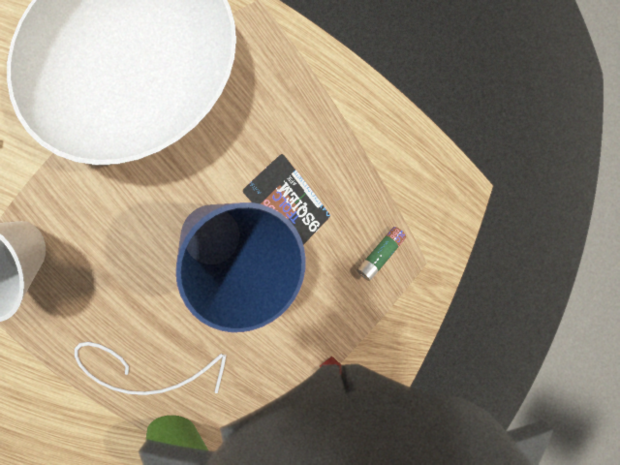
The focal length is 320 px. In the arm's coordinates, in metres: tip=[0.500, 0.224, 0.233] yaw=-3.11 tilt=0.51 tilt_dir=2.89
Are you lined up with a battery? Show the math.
Battery: at (381, 253)
Spot straight below the gripper: (221, 251)
Gap right in the picture ≈ 0.176 m
Gap up in the picture ≈ -0.023 m
Picture right, in the arm's axes = (cos(yaw), sin(yaw)) = (cos(-3.11), sin(-3.11)) = (-1.000, -0.032)
Picture up, in the arm's axes = (-sin(yaw), cos(yaw)) = (0.032, -1.000)
Move = gap right × picture right + gap up × picture up = 0.176 × (-1.000, -0.032) + (-0.023) × (0.032, -1.000) = (-0.177, 0.017) m
Target = tip + move = (0.500, 0.224) + (-0.177, 0.017) = (0.323, 0.241) m
Length of the move = √((-0.177)² + 0.017²) = 0.178 m
Lined up (within 0.02 m)? 0.178 ≥ 0.02, so no
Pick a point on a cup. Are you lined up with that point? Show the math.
Cup: at (238, 265)
Spot straight below the gripper: (221, 251)
Gap right in the picture ≈ 0.009 m
Gap up in the picture ≈ -0.008 m
Picture right, in the arm's axes = (cos(yaw), sin(yaw)) = (cos(-3.11), sin(-3.11)) = (-1.000, -0.032)
Picture up, in the arm's axes = (-sin(yaw), cos(yaw)) = (0.032, -1.000)
Move = gap right × picture right + gap up × picture up = 0.009 × (-1.000, -0.032) + (-0.008) × (0.032, -1.000) = (-0.009, 0.008) m
Target = tip + move = (0.500, 0.224) + (-0.009, 0.008) = (0.491, 0.232) m
Length of the move = √((-0.009)² + 0.008²) = 0.012 m
Lined up (within 0.02 m)? 0.012 < 0.02, so yes
